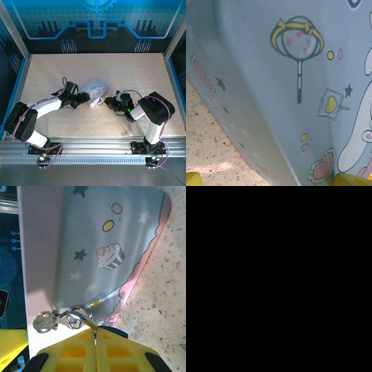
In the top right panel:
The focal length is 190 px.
the tin at (269, 72) relative offset (hand frame): Right: 1 mm; up: 59 mm; back: 15 mm
